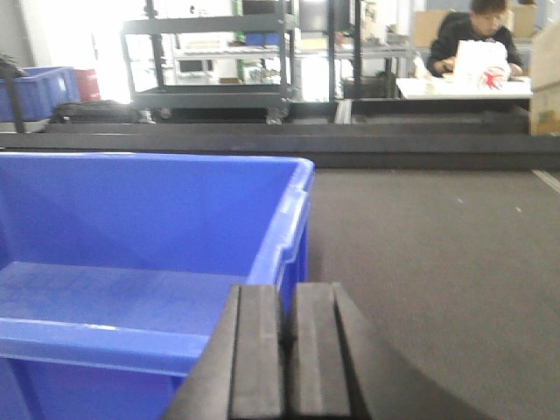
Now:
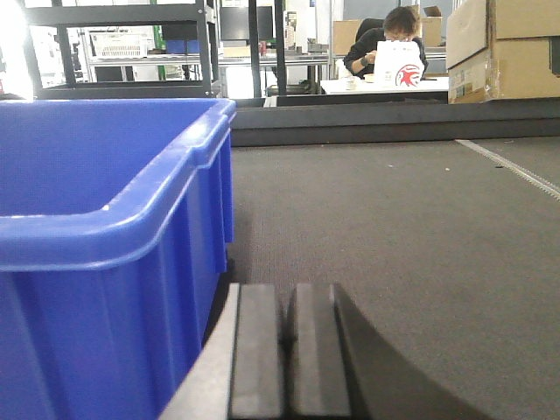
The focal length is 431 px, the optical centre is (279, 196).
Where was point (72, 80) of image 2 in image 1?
[161, 81]
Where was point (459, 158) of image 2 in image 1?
[533, 196]
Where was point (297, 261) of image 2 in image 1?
[361, 306]
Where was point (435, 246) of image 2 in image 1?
[493, 303]
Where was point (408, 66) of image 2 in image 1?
[492, 68]
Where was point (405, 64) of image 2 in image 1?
[489, 66]
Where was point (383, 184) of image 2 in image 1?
[450, 223]
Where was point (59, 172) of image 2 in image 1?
[166, 214]
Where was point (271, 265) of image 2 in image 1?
hidden
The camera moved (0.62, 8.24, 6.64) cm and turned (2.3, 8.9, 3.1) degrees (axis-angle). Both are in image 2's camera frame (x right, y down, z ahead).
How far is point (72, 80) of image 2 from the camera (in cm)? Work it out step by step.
Same point in image 1: (161, 81)
Lens distortion: small
Corrected for the turn = (161, 81) rotated by (-2.3, -8.9, -3.1) degrees = (81, 102)
Disparity in y = 102 − 80 = 22 px
Pixels from centre = 102 − 196 = -94 px
Depth = (focal length × move down − pixels from centre × move ahead) / disparity = (431 × 8.24 − (-94) × 6.64) / 22 = (3551.44 − (-624.16)) / 22 = 4175.6 / 22 = 189.8 cm
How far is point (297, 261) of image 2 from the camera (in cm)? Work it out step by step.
Same point in image 1: (361, 306)
Lens distortion: small
Corrected for the turn = (361, 306) rotated by (-2.3, -8.9, -3.1) degrees = (300, 320)
Disparity in y = 320 − 261 = 59 px
Pixels from centre = 320 − 196 = 124 px
Depth = (focal length × move down − pixels from centre × move ahead) / disparity = (431 × 8.24 − 124 × 6.64) / 59 = (3551.44 − 823.36) / 59 = 2728.08 / 59 = 46.2 cm
